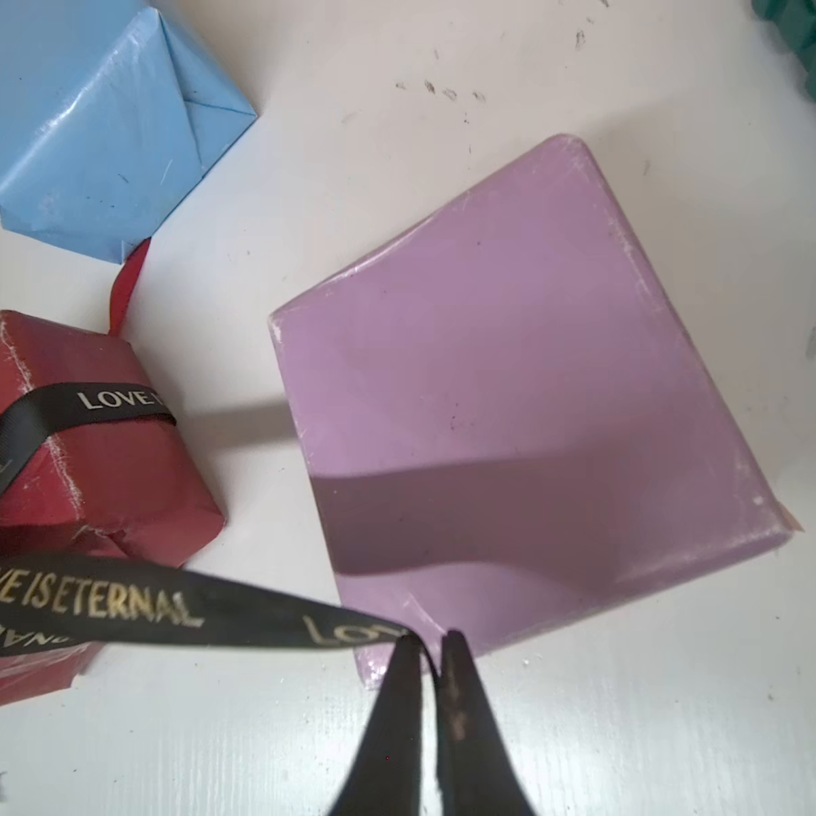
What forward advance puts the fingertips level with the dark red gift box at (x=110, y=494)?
3.9 in.
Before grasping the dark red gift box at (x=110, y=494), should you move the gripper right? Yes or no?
No.
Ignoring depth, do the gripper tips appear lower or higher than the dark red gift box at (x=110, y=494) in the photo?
Lower.
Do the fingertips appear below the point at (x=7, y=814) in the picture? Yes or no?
No.
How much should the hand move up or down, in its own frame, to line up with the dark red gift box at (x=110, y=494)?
Down: 1.5 in.
